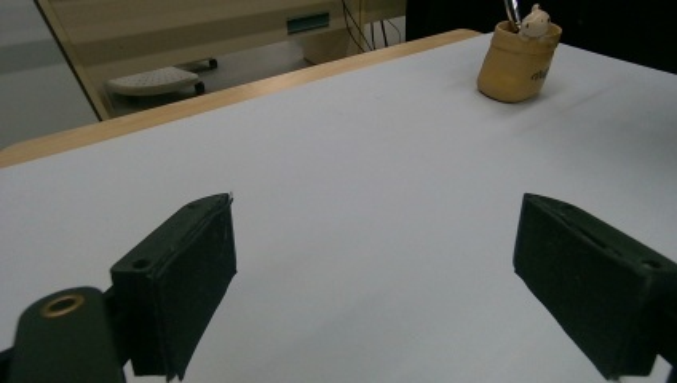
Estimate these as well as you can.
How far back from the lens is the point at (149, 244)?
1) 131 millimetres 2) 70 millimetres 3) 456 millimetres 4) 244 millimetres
2) 70 millimetres
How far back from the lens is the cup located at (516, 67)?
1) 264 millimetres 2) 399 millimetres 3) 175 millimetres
2) 399 millimetres
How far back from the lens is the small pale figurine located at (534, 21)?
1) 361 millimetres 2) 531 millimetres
1) 361 millimetres
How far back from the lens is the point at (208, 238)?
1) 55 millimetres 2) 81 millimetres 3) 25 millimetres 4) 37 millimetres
2) 81 millimetres
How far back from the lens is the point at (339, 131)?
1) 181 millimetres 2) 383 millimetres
2) 383 millimetres
